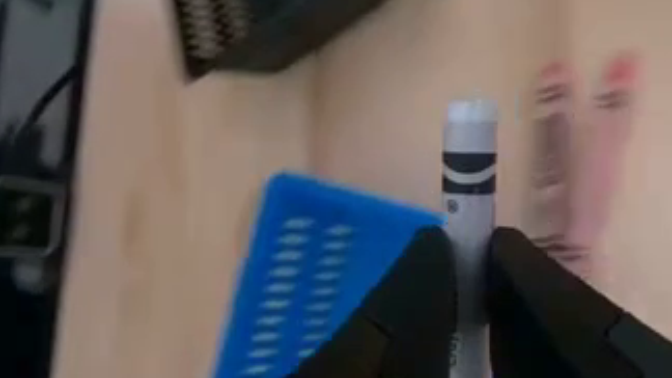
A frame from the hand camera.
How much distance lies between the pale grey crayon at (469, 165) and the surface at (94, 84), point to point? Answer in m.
0.415

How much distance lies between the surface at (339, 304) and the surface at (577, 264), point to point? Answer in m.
0.112

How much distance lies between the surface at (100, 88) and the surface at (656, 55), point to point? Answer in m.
0.355

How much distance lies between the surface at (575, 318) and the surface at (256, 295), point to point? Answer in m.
0.222

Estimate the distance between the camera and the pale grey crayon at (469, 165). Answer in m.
0.103

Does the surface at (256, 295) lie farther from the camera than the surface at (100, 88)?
nope

